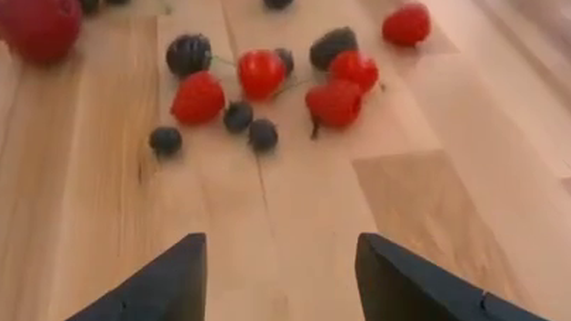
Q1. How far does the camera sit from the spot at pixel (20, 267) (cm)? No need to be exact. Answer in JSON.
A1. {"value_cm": 17}

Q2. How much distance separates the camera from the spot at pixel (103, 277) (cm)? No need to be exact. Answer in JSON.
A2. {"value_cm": 17}

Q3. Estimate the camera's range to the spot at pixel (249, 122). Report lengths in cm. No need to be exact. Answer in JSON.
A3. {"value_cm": 22}

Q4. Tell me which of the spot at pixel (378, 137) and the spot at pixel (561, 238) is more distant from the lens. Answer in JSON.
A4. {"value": "spot at pixel (378, 137)"}

